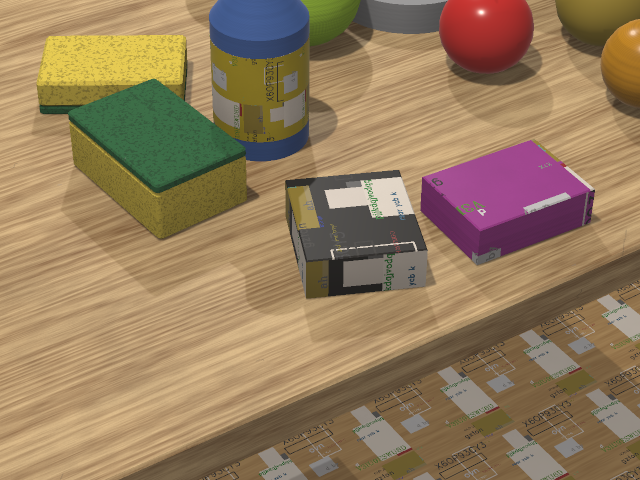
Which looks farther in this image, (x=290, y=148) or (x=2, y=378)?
(x=290, y=148)

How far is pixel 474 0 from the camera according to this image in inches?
41.42

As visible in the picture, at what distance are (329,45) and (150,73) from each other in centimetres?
14.7

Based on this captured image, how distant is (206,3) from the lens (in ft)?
3.814

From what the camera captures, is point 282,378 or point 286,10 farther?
point 286,10

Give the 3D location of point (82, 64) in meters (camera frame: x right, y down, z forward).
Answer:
(-0.160, -0.118, 1.045)

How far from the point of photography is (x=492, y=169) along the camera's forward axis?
0.949 metres

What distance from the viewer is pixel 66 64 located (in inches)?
41.15

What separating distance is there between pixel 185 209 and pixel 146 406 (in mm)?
154

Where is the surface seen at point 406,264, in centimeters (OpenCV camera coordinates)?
(5.0, 1.4, 88.9)

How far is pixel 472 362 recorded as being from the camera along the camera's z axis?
2242 mm

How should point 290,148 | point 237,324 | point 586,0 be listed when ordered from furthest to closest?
1. point 586,0
2. point 290,148
3. point 237,324

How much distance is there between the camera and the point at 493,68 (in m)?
1.065

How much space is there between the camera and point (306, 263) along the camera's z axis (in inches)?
34.50

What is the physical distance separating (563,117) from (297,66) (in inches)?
7.67

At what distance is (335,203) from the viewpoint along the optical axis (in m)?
0.918

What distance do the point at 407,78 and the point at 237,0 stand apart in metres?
0.177
